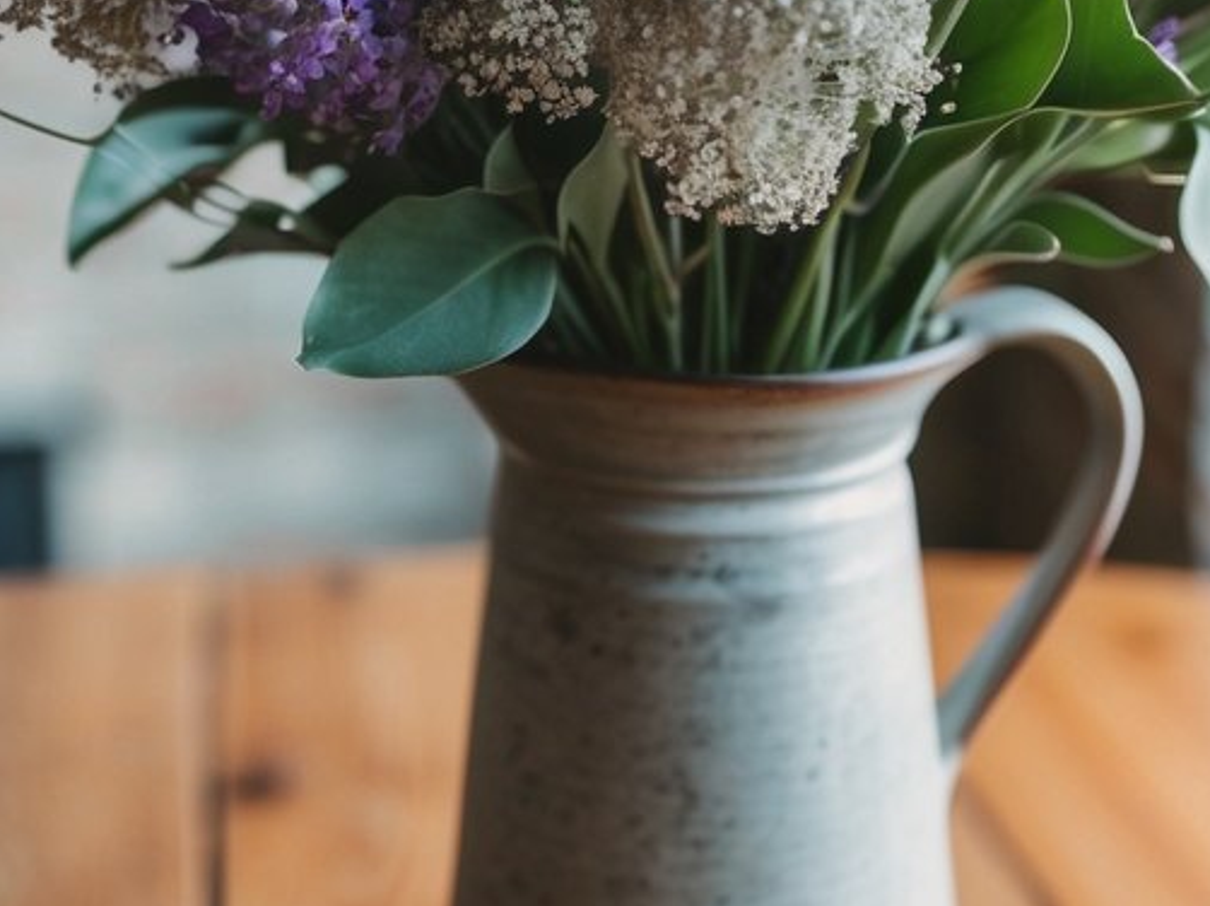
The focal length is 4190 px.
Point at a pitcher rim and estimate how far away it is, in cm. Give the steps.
Location: (748, 384)
Endpoints: (454, 377), (982, 348)
Size in pixels = √((982 - 454)² + (377 - 348)²) = 529 px
Actual size ≈ 12.9 cm
Depth = focal length · actual size / size in pixels = 4190 · 12.9 / 529 = 102.2 cm
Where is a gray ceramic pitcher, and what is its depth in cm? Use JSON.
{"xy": [726, 820], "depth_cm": 102.9}
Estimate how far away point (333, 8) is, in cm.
93.0
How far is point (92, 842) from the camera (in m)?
1.347
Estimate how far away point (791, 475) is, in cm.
102.6
